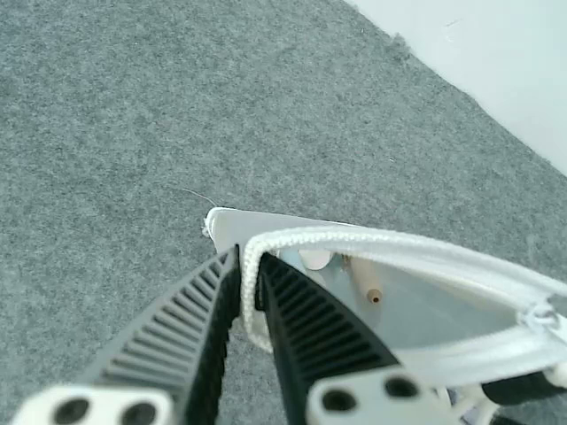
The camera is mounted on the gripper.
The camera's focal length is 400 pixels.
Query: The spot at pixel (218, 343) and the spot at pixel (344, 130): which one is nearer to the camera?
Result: spot at pixel (218, 343)
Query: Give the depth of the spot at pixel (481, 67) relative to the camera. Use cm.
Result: 45.6
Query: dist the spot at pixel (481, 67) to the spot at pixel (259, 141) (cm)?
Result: 27.9
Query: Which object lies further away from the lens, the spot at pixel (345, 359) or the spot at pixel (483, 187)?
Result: spot at pixel (483, 187)
